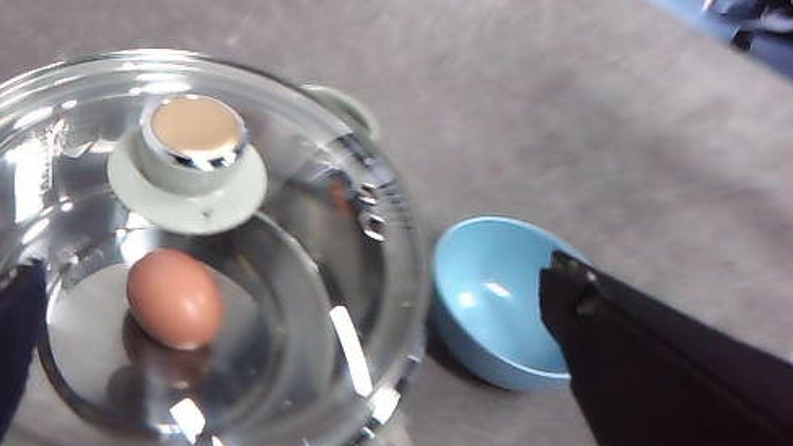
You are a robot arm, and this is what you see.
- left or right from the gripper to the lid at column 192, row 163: left
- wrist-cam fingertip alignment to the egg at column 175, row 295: left by 6.4 centimetres; down by 14.5 centimetres
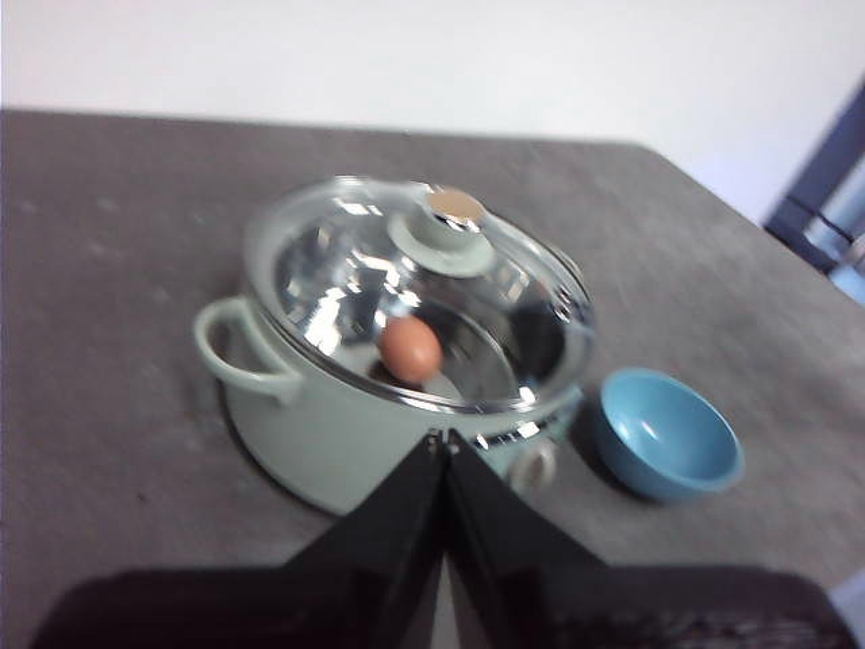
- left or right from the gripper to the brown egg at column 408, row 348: left
